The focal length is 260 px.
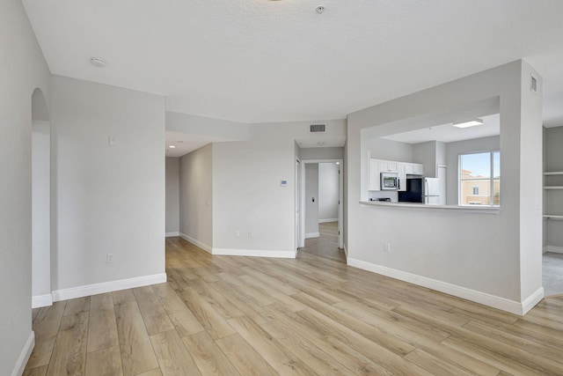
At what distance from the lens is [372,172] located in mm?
6477

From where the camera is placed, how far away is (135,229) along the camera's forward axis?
3721 mm

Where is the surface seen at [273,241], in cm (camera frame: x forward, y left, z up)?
(546, 18, -113)

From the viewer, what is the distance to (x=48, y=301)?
3.07 meters

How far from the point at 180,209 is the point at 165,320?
5495mm

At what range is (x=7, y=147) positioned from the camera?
171 centimetres

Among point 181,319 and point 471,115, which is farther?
point 471,115

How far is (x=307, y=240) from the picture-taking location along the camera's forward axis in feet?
23.6

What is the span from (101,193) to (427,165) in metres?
7.82

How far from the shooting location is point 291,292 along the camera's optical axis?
3525mm

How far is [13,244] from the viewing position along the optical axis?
1829mm

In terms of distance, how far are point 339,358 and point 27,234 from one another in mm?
2771

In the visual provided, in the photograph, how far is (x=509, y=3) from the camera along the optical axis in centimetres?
201

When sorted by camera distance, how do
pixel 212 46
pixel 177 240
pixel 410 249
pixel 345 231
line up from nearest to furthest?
pixel 212 46 < pixel 410 249 < pixel 345 231 < pixel 177 240

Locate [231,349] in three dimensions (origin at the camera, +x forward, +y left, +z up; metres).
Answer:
(2.25, 0.43, -1.39)

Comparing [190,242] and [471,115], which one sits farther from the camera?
[190,242]

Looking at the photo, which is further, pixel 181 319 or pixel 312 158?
pixel 312 158

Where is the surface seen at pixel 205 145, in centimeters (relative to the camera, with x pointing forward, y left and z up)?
(600, 176, 98)

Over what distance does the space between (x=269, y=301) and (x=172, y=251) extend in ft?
11.8

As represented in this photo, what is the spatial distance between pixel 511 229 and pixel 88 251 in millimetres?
5133

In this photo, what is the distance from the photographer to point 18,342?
6.27 ft

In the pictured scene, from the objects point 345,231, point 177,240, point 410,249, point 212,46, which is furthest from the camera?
point 177,240

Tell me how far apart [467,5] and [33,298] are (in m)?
5.19
